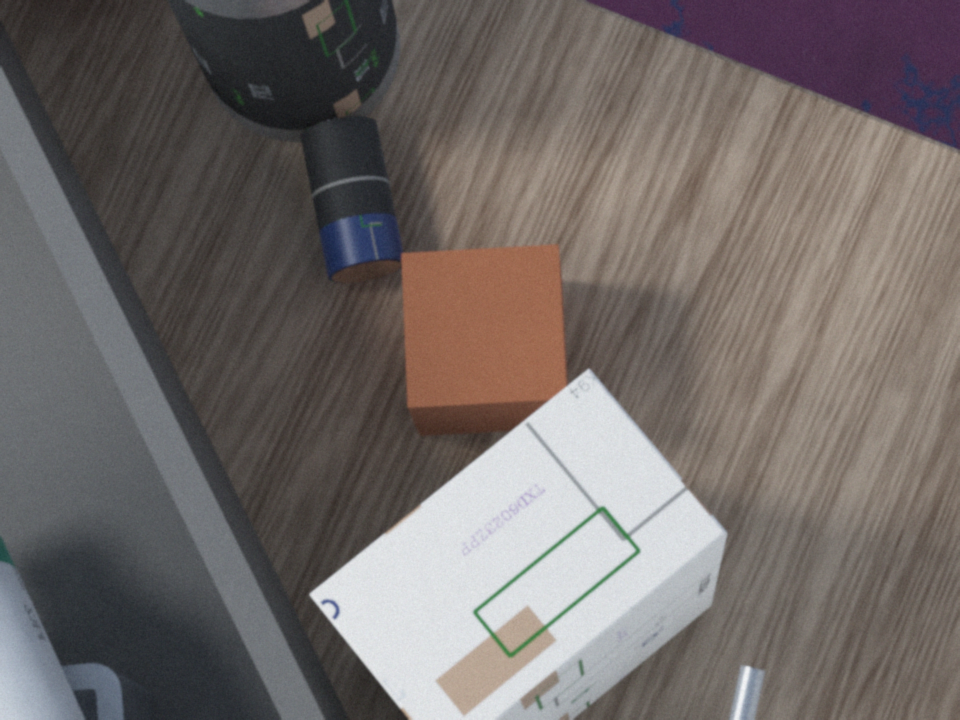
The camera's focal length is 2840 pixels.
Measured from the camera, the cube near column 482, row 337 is 0.89 meters away.
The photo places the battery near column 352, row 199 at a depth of 0.93 meters.
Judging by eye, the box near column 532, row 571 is 0.76 meters from the camera.
